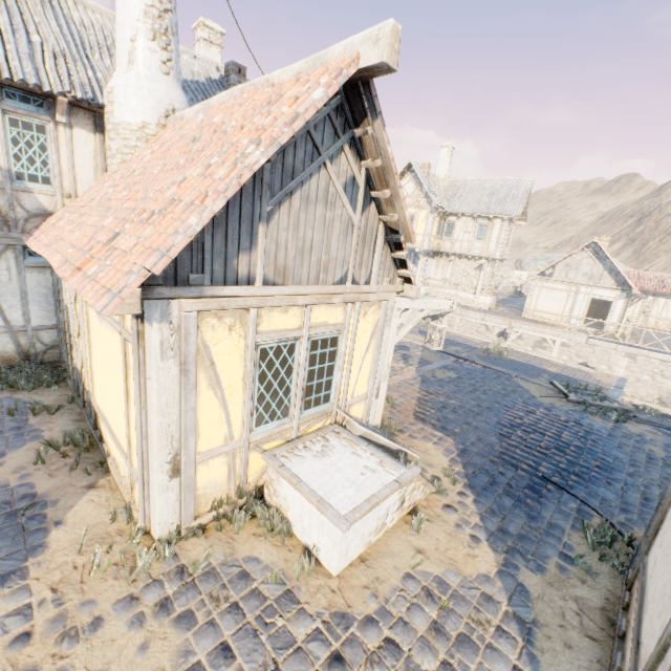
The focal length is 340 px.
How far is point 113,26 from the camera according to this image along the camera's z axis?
29.1 feet

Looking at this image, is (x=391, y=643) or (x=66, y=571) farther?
(x=66, y=571)

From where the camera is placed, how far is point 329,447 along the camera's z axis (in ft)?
16.8

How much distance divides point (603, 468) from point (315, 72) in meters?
8.63

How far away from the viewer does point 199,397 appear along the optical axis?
3867mm

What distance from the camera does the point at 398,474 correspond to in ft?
15.4

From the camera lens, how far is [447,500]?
17.6ft

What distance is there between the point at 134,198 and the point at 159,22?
5.10m

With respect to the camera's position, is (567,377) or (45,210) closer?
(45,210)

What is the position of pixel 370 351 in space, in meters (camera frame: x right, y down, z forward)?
(0.63, 0.29, 6.04)

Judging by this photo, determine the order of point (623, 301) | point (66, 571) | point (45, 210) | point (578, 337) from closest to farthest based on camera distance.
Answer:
point (66, 571) < point (45, 210) < point (578, 337) < point (623, 301)

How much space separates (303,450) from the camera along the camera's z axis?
4.95 metres

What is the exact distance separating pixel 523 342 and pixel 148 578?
24.0 metres

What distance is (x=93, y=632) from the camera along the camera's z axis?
312 centimetres

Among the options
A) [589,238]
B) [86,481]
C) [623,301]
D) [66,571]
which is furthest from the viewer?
[589,238]

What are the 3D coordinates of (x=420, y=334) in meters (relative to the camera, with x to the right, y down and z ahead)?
(4.05, -0.02, 15.89)

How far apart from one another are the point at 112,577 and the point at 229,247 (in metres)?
3.77

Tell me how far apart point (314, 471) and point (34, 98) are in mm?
8914

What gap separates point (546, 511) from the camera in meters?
5.43

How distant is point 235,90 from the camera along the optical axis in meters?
5.26

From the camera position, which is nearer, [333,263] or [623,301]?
[333,263]

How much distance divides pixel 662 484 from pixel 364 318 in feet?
22.2

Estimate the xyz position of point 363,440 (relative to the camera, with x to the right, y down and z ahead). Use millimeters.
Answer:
(445, 1688, 5375)
